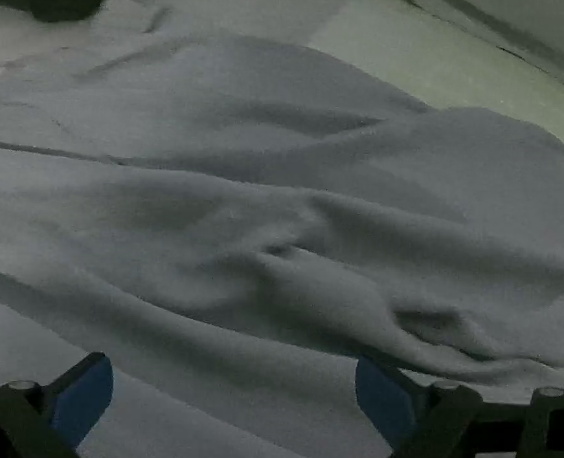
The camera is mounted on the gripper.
Operator: Find out if the spot at column 184, row 27 is farther than 70 cm from the camera
True or false?
Robot: false
Operator: How far are the spot at column 445, row 264 and the spot at column 11, row 308 from each other? Use a full sentence.
Robot: The spot at column 445, row 264 and the spot at column 11, row 308 sit about 25 cm from each other.
Operator: What's the camera's distance to the spot at column 148, row 15? Use a full sentence.
Robot: Along the camera's viewing axis, the spot at column 148, row 15 is 39 cm out.
Operator: What is the distance between the camera and the spot at column 11, row 308? Use a full sentence.
Robot: The distance from the camera to the spot at column 11, row 308 is 22 cm.
Operator: What's the z-distance of the spot at column 445, row 264 from the camera? Use a full sentence.
Robot: The spot at column 445, row 264 lies at roughly 28 cm from the camera.
